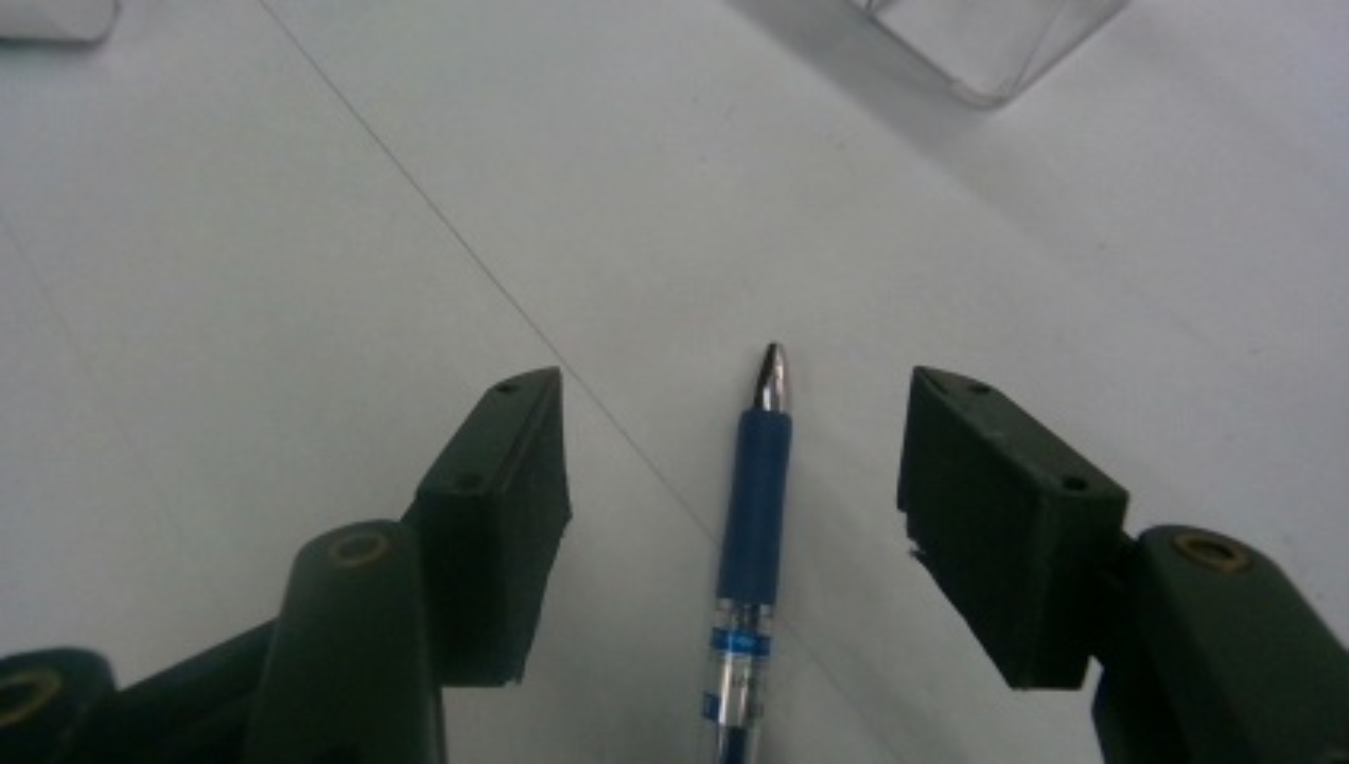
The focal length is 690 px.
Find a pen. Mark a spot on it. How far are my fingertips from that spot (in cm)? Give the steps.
Where the fingertips would meet: pixel (727, 421), depth ≈ 11.2 cm
Pen: pixel (752, 545), depth ≈ 13.8 cm
Forward = object depth - fingertip depth = 13.8 - 11.2 = 2.6 cm
Right of the fingertips ≈ 0.7 cm
Down from the fingertips ≈ 2.6 cm
Distance = √(forward² + right² + down²) = √(2.6² + 0.7² + 2.6²) = 3.7 cm
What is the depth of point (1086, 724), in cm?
13.1
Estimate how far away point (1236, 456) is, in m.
0.145
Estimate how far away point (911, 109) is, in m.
0.175
